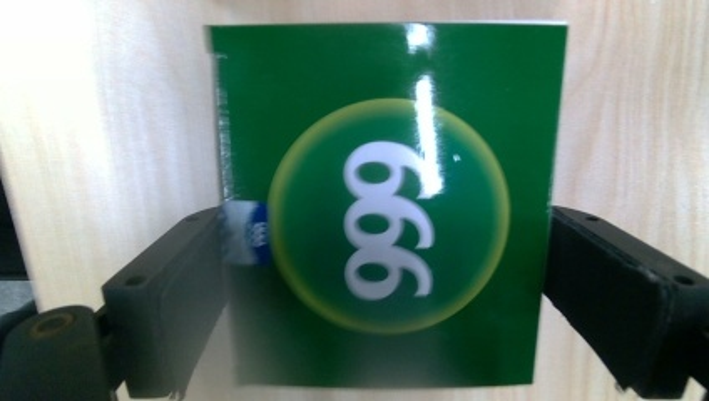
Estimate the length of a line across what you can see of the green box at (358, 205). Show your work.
Physical size: about 7.3 cm
Endpoints: (224, 205), (549, 205)
Apparent size = 549 - 224 = 325 px
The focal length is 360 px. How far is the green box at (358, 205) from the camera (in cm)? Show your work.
Distance from the camera = focal length * physical size / apparent size = 360 * 7.3 / 325 = 8.1 cm
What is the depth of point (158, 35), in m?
0.148
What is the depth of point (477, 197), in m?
0.081
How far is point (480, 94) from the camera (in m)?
0.077
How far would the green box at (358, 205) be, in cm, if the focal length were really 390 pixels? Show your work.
Distance from the camera = focal length * physical size / apparent size = 390 * 7.3 / 325 = 8.8 cm
